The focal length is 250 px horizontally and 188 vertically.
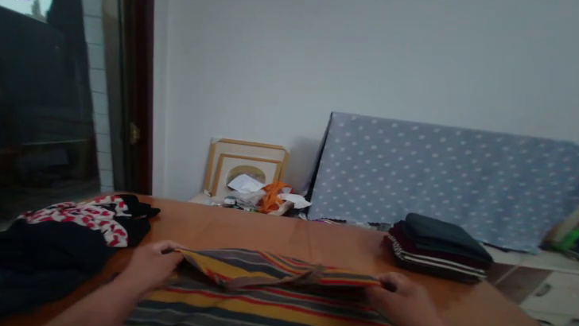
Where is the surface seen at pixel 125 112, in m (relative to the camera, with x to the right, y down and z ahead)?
(-0.800, -0.327, 1.216)

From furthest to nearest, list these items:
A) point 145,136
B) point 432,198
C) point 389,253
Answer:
point 432,198 > point 145,136 > point 389,253

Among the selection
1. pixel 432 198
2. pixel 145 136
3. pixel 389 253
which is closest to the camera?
pixel 389 253

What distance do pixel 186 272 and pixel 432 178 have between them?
136.2 cm

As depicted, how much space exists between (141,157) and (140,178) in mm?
153

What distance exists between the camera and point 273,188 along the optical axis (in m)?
1.457

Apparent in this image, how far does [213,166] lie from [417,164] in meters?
1.150

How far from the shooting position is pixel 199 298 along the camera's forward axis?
1.244 ft

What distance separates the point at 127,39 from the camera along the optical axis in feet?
3.783

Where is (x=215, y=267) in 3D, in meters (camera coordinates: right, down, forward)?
(-0.129, 0.243, 0.400)

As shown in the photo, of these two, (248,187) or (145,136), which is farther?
(248,187)

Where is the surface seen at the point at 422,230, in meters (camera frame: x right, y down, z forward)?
(0.319, 0.220, 0.632)

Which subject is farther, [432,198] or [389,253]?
[432,198]

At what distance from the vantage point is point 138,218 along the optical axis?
63.0 centimetres

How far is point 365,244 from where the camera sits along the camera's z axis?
0.774 metres

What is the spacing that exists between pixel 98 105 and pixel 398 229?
1526 mm

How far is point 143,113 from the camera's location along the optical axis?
1.261 metres

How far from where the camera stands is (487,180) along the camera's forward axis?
145.9 cm

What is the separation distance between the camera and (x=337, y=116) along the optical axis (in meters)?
1.332

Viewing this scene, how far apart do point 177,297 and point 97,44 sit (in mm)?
1490

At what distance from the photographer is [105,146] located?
1.334m

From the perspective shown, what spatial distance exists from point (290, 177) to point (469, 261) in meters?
1.369
